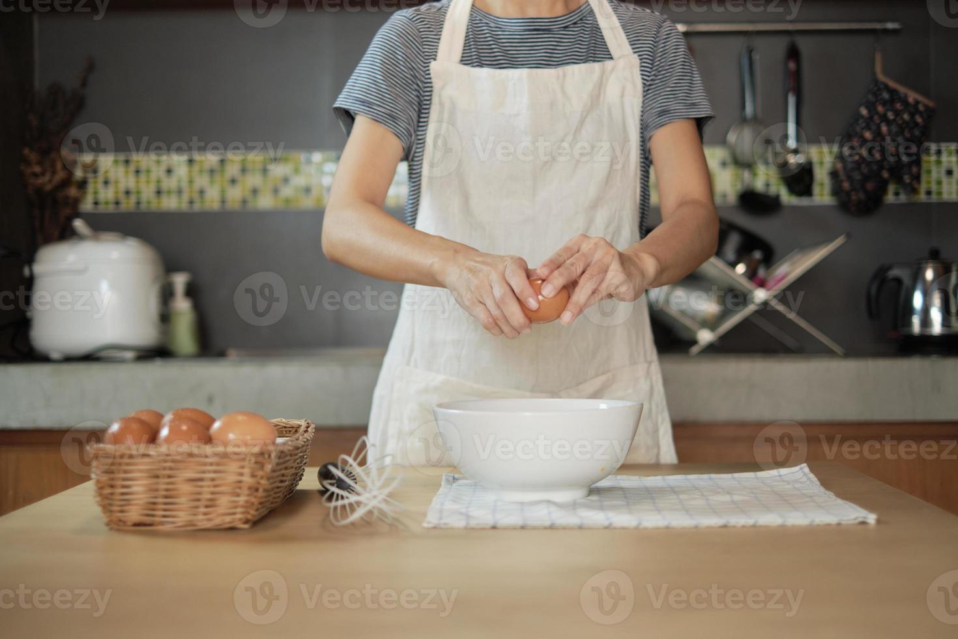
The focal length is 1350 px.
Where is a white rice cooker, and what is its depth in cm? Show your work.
Location: (97, 296)
Endpoints: (30, 312), (165, 281)
Size in pixels = √((165 - 30)² + (312 - 281)²) = 139 px
Real size ≈ 26.1 cm
Distance from the camera = focal length × real size / size in pixels = 1350 × 26.1 / 139 = 253.5 cm
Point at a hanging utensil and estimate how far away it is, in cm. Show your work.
Location: (748, 138)
Endpoints: (746, 42), (754, 212)
Size in pixels = √((754 - 746)² + (212 - 42)²) = 170 px
Real size ≈ 36.1 cm
Distance from the camera = focal length × real size / size in pixels = 1350 × 36.1 / 170 = 286.7 cm
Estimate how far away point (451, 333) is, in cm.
181.9
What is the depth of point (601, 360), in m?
1.842
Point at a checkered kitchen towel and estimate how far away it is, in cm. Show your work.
Location: (656, 502)
Endpoints: (426, 514), (870, 514)
Size in pixels = 870 - 426 = 444 px
Real size ≈ 42.6 cm
Distance from the camera = focal length × real size / size in pixels = 1350 × 42.6 / 444 = 129.5 cm
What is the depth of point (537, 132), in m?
1.861
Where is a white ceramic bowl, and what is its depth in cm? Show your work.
Location: (538, 443)
Endpoints: (444, 443), (630, 443)
Size in pixels = 630 - 444 = 186 px
Real size ≈ 17.7 cm
Distance from the camera = focal length × real size / size in pixels = 1350 × 17.7 / 186 = 128.5 cm
